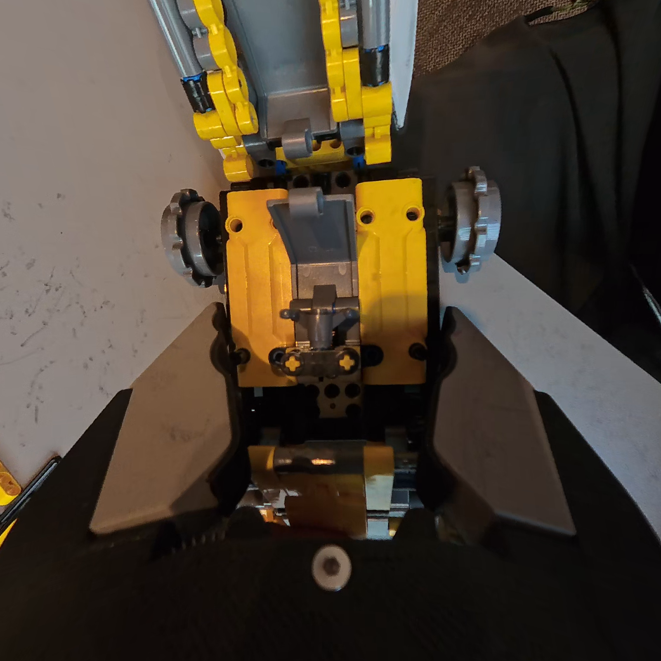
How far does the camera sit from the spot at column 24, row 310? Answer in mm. 176 millimetres
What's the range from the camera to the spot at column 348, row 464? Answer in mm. 91 millimetres
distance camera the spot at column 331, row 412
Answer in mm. 112 millimetres
